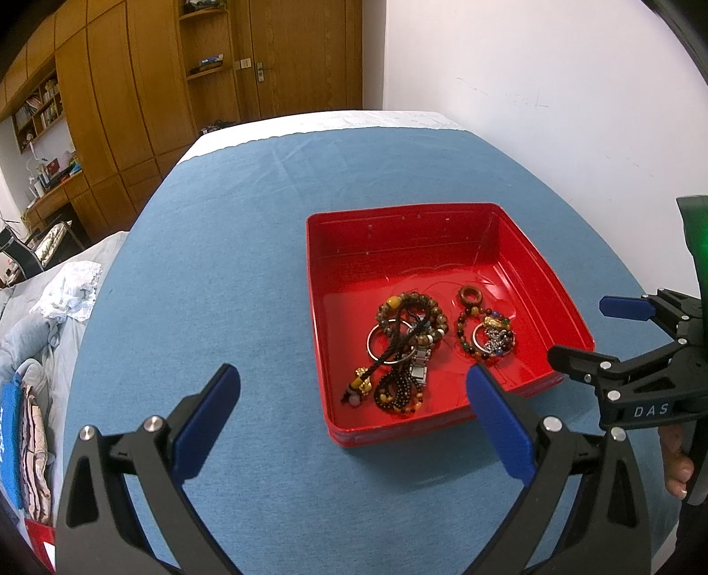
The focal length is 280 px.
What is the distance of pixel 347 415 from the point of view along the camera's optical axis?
21.9 centimetres

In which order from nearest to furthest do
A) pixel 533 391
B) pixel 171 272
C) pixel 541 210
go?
pixel 533 391 < pixel 171 272 < pixel 541 210

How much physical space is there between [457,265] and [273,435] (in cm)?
29.0

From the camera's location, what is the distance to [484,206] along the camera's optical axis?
12.61 inches

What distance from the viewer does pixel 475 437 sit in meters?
0.200

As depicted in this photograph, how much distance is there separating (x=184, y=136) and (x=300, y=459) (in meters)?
2.106

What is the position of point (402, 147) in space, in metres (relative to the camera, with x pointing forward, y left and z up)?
(0.633, -0.124, 0.359)

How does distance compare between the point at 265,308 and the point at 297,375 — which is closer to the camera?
the point at 297,375

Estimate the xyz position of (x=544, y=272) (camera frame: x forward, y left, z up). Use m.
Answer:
(0.254, -0.212, 0.017)

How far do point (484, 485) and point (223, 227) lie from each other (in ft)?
1.566

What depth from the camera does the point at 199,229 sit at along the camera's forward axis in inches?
15.90

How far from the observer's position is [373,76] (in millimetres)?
1719

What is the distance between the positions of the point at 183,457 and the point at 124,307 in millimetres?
372

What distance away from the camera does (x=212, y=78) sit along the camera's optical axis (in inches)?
55.24

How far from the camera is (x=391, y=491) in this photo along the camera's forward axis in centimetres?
17.4

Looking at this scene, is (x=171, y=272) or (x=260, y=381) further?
(x=171, y=272)

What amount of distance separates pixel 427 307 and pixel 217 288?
25.2 cm

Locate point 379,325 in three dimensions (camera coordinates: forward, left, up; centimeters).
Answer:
(26.4, -2.5, -3.6)

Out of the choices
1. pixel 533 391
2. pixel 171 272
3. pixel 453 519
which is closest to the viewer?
pixel 453 519

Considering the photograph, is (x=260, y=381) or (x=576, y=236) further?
(x=576, y=236)

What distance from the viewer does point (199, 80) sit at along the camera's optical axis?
1.345 metres

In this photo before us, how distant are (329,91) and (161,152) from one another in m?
1.511

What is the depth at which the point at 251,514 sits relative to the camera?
6.14 inches
